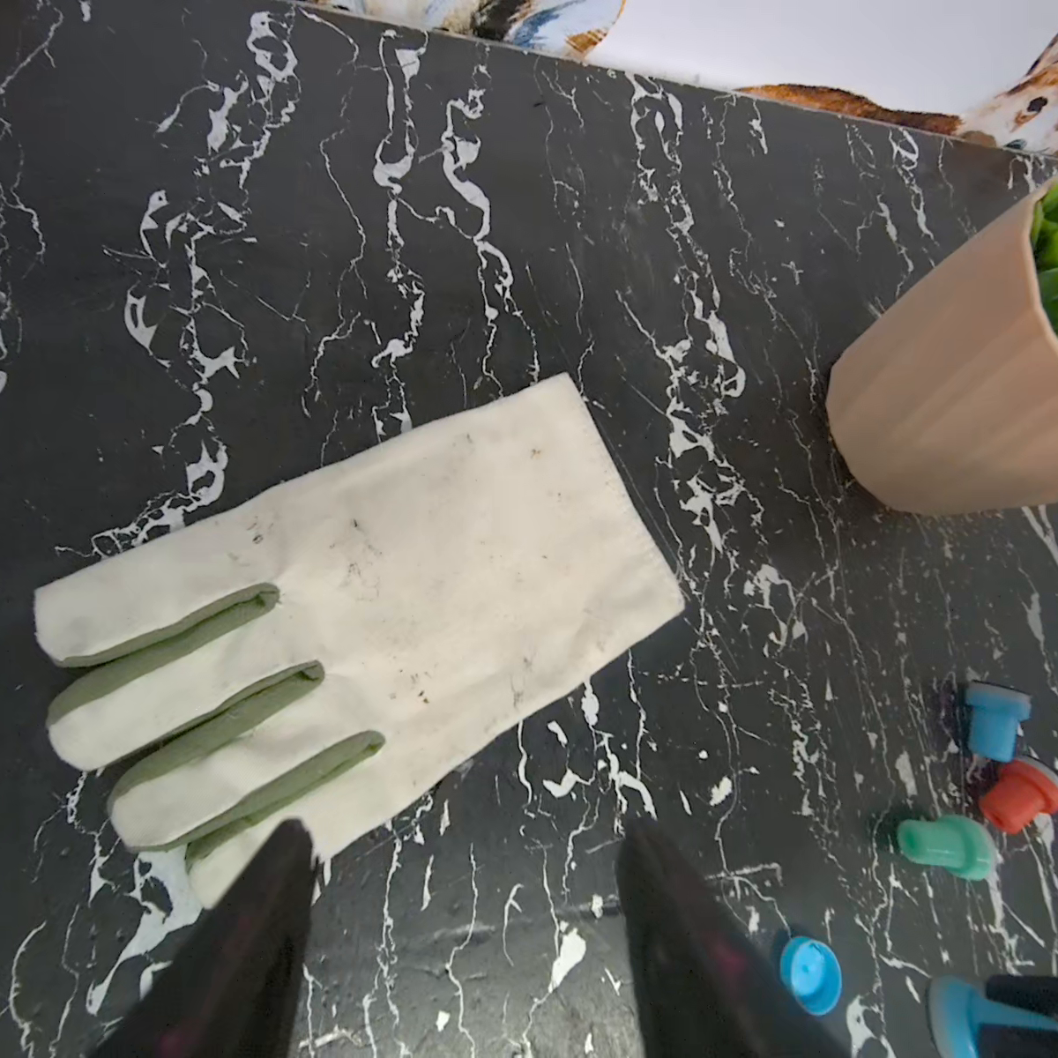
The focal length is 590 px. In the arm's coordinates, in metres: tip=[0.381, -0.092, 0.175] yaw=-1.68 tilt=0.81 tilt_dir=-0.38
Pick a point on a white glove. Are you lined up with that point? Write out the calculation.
White glove: at (377, 585)
Going straight down, the gripper lands at: (371, 772)
Error right in the picture ~ -0.001 m
Error up in the picture ~ 0.070 m
Picture right, in the arm's axes = (cos(yaw), sin(yaw)) = (cos(-1.68), sin(-1.68)) = (-0.109, -0.994)
Picture up, in the arm's axes = (-sin(yaw), cos(yaw)) = (0.994, -0.109)
Move = error right * picture right + error up * picture up = -0.001 * (-0.109, -0.994) + 0.070 * (0.994, -0.109) = (0.070, -0.007) m
New position = tip + move = (0.381, -0.092) + (0.070, -0.007) = (0.451, -0.099) m
Distance to move = sqrt(0.070**2 + (-0.007)**2) = 0.070 m
Lined up (within 0.02 m)? 0.070 >= 0.02, so no
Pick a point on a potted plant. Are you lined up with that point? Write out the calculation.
Potted plant: at (1047, 368)
Going straight down, the gripper lands at: (371, 772)
Error right in the picture ~ 0.248 m
Error up in the picture ~ 0.142 m
Picture right, in the arm's axes = (cos(yaw), sin(yaw)) = (cos(-1.68), sin(-1.68)) = (-0.109, -0.994)
Picture up, in the arm's axes = (-sin(yaw), cos(yaw)) = (0.994, -0.109)
Move = error right * picture right + error up * picture up = 0.248 * (-0.109, -0.994) + 0.142 * (0.994, -0.109) = (0.114, -0.262) m
New position = tip + move = (0.381, -0.092) + (0.114, -0.262) = (0.495, -0.354) m
Distance to move = sqrt(0.114**2 + (-0.262)**2) = 0.286 m
Lined up (within 0.02 m)? 0.286 >= 0.02, so no
